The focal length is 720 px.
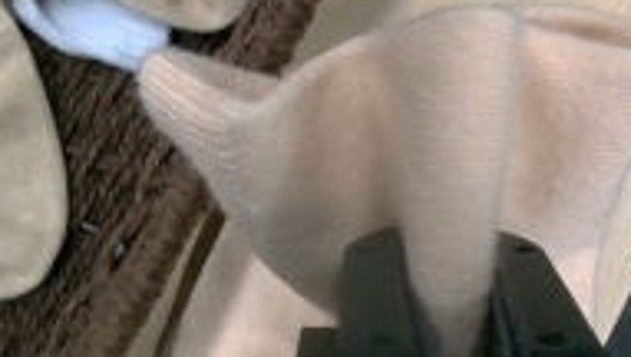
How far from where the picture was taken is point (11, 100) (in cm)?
22.4

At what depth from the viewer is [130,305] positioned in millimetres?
135

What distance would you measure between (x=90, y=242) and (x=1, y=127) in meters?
0.044

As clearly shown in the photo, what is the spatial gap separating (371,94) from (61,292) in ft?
0.562

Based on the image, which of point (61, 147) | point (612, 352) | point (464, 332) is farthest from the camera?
point (612, 352)

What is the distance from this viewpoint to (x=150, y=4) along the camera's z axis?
0.755 feet

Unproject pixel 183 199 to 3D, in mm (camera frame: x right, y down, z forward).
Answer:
(-24, 4, 135)

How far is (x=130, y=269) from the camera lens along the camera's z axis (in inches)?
5.42

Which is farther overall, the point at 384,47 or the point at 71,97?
the point at 71,97

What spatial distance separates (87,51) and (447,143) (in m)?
0.170

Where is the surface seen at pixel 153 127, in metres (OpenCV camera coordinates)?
(-0.053, -0.016, 0.242)

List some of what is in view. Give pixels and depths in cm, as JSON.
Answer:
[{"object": "pale sock", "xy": [464, 130], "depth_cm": 8.8}]

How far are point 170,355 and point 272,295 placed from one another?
40 millimetres

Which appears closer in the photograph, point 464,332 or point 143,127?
point 464,332

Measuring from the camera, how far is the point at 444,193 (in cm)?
8.9

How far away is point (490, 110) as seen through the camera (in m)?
0.087

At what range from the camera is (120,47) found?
0.232 metres

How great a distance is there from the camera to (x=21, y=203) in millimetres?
226
